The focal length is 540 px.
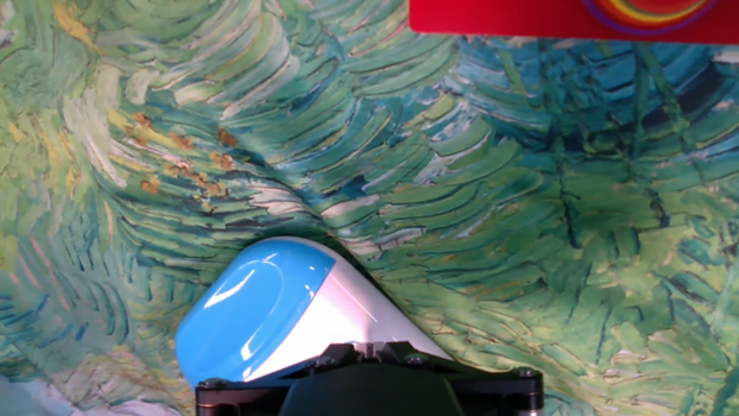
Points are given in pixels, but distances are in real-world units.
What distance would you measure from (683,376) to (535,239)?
103 mm

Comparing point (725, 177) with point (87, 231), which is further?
point (87, 231)

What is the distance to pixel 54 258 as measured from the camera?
0.383m

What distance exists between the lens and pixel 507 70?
236 millimetres

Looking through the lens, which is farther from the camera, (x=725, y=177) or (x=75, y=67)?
(x=75, y=67)

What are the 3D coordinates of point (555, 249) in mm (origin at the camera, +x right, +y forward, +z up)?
(91, 263, -20)

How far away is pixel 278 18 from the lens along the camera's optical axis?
258 millimetres

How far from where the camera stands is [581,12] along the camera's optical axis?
0.207m

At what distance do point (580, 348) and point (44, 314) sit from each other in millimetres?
385

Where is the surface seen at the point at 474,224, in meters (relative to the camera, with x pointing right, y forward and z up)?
(0.053, 0.271, -0.008)

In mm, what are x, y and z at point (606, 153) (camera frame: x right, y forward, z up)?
(105, 237, 24)

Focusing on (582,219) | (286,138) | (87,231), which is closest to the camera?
(582,219)

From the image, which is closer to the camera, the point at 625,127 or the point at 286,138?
the point at 625,127

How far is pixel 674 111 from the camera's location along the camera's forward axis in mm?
222

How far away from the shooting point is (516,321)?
286 mm

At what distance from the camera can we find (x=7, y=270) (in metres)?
0.406

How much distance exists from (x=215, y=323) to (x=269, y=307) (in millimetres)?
44

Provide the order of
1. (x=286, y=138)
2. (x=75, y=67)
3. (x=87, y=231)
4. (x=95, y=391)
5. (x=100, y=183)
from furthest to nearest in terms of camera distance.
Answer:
(x=95, y=391), (x=87, y=231), (x=100, y=183), (x=75, y=67), (x=286, y=138)

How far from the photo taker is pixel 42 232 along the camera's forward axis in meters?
0.375

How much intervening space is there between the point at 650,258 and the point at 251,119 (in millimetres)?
207

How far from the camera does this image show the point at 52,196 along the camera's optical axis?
357 mm

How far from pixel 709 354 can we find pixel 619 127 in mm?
125

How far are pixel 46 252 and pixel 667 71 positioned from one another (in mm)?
396
